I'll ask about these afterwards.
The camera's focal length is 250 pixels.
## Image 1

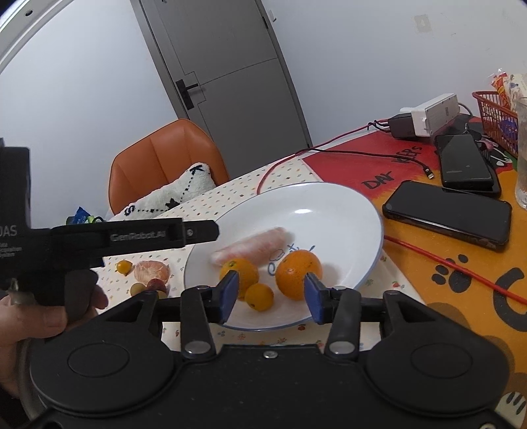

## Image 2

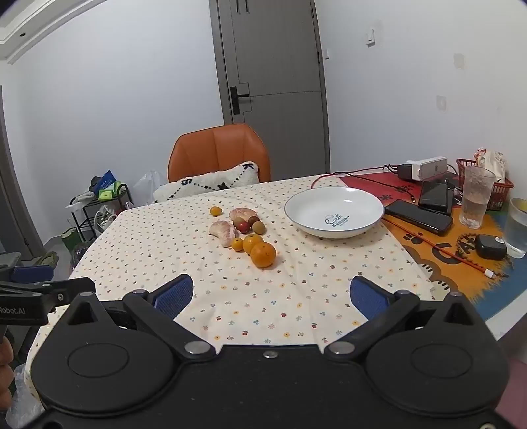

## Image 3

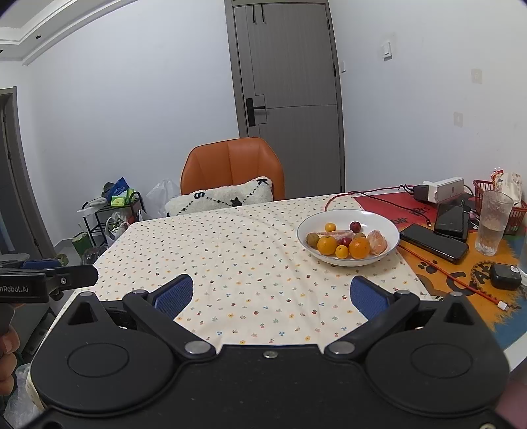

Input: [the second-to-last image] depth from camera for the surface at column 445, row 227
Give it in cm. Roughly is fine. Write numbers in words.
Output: Forty-one centimetres
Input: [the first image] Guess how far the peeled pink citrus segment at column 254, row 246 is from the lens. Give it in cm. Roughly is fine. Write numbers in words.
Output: Twenty-six centimetres
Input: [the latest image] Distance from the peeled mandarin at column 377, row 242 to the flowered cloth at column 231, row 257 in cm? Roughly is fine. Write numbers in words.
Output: Thirty centimetres
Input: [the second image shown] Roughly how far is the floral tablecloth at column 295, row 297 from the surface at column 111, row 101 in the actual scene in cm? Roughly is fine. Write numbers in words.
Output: Two hundred twenty-seven centimetres
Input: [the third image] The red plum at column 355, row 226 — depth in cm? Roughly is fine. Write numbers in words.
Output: Fifty-two centimetres
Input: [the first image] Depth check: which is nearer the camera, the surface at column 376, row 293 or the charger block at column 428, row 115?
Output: The surface at column 376, row 293
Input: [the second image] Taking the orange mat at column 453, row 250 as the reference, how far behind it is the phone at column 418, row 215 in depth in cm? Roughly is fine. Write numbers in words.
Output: Eleven centimetres
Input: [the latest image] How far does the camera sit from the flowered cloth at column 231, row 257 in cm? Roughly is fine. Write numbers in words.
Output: Fifty centimetres
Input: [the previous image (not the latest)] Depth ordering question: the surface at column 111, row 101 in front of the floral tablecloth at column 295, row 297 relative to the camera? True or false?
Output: False
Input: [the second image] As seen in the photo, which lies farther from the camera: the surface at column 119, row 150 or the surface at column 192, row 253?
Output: The surface at column 119, row 150
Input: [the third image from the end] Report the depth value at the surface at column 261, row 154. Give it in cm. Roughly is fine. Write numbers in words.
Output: One hundred ninety centimetres
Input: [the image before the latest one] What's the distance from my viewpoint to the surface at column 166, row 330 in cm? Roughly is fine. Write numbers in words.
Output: Six centimetres
